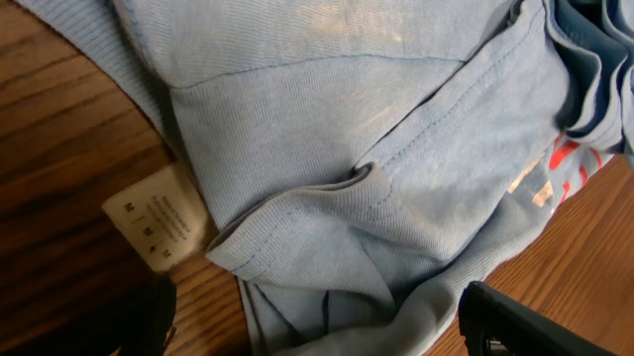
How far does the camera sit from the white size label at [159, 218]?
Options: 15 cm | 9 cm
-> 9 cm
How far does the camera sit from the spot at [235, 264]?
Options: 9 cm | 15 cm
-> 9 cm
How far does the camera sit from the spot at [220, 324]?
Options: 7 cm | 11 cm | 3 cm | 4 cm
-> 11 cm
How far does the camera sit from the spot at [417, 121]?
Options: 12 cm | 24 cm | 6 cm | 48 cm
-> 12 cm
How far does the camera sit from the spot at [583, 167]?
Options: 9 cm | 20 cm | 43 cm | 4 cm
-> 20 cm
